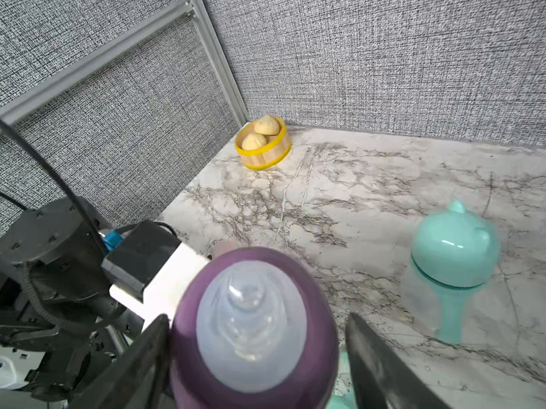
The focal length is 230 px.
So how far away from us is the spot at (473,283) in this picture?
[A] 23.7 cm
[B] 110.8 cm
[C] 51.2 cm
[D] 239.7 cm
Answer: A
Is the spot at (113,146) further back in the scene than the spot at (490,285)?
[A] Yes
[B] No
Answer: A
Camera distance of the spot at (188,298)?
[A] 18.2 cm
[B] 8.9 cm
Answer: B
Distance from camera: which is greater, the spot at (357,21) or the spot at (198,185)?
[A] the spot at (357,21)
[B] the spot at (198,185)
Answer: B
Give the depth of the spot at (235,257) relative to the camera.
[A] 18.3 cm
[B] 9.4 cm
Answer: B
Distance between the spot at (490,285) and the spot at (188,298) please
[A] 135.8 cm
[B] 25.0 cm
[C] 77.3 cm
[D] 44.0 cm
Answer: D
